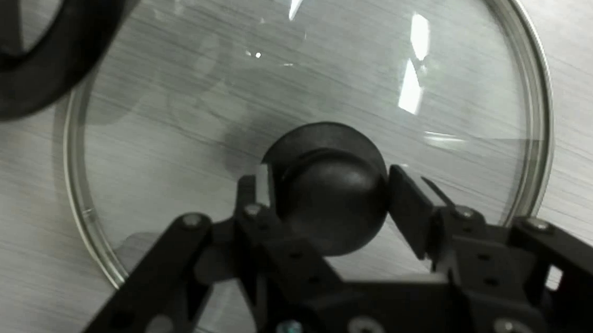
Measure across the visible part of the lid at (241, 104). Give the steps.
True size ≈ 24.2 cm
Endpoints: (66, 132), (543, 57)
Size in pixels = sqrt((543 - 66)^2 + (132 - 57)^2) = 483 px
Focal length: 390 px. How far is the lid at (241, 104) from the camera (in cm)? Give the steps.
Depth = focal length * true size / size in pixels = 390 * 24.2 / 483 = 19.5 cm
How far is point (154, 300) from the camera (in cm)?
8.7
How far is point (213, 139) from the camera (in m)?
0.20
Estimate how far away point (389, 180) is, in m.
0.17
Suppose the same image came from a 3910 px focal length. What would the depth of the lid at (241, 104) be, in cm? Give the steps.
Depth = focal length * true size / size in pixels = 3910 * 24.2 / 483 = 195.9 cm
